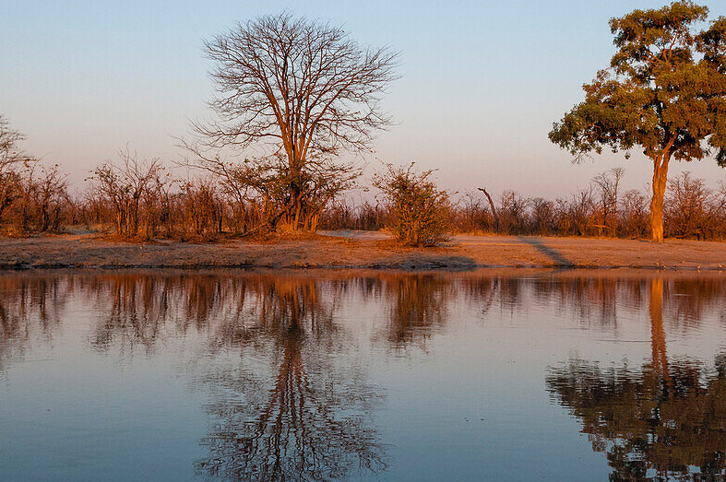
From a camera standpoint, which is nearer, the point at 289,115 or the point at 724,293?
the point at 724,293

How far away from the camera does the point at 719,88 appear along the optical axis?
31.5 meters

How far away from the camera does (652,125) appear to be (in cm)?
3109

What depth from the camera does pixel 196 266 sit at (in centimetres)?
2225

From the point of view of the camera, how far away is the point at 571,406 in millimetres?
6231

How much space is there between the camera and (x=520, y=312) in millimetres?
12361

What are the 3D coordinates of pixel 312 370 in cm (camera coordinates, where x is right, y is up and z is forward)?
(-49, -124, 751)

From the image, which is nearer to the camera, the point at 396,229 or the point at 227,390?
the point at 227,390

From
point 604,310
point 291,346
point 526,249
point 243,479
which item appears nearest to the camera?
point 243,479

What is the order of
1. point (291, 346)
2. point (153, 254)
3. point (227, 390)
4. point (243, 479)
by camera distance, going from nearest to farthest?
point (243, 479) < point (227, 390) < point (291, 346) < point (153, 254)

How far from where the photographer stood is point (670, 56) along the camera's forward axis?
110 feet

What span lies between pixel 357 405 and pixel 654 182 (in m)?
29.6

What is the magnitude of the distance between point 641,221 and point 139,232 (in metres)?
23.2

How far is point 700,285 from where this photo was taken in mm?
18694

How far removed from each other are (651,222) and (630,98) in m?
5.31

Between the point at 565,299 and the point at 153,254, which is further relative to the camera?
the point at 153,254

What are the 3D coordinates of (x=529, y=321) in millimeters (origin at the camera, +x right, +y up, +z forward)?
(2436, -1169, 11385)

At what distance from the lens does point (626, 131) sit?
32332 mm

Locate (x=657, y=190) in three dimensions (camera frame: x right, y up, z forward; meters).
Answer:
(12.34, 2.13, 32.45)

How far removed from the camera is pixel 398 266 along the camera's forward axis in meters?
23.4

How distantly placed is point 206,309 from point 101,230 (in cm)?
1948

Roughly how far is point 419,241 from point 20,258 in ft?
40.2

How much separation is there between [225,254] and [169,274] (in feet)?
12.1
